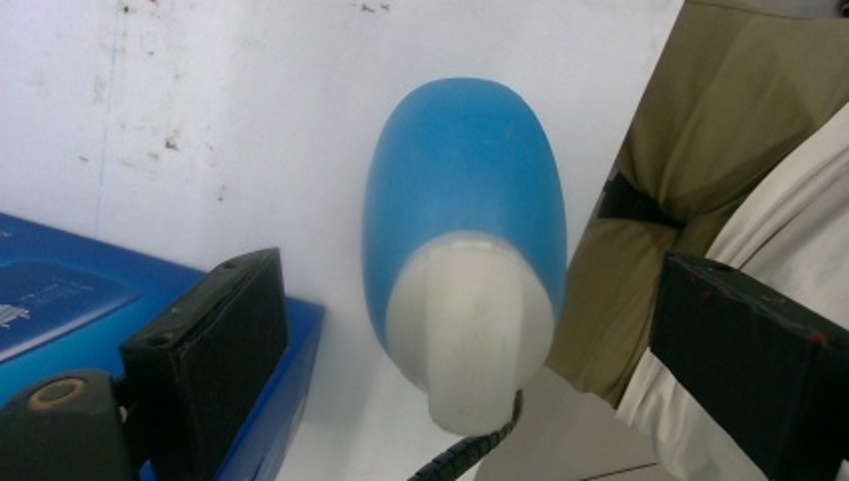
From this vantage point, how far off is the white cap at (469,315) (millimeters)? Depth: 79 millimeters.
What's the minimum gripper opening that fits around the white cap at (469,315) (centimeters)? Approximately 3.3 centimeters.
